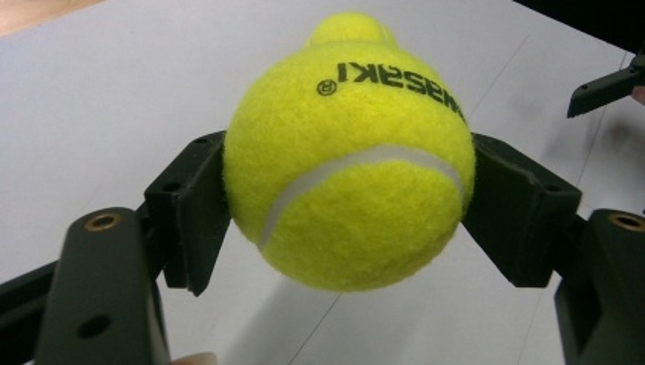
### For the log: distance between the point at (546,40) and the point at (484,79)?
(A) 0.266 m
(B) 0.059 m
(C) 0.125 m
C

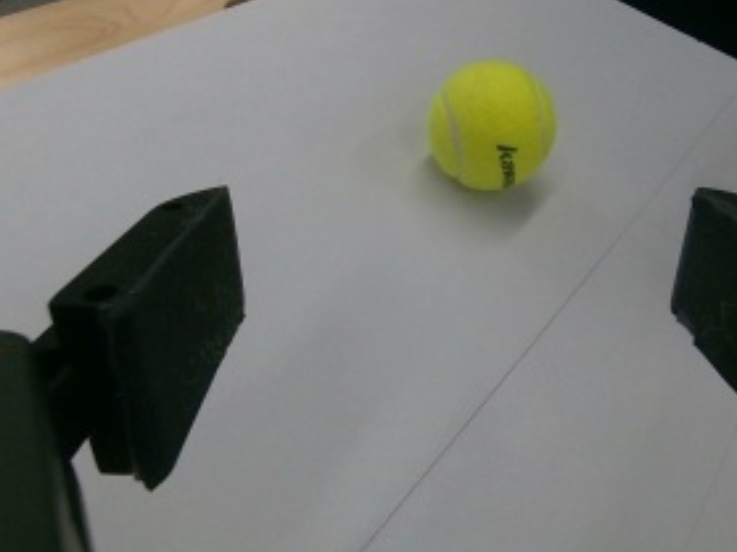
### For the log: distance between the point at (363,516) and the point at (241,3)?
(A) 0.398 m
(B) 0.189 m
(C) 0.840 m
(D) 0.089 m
A

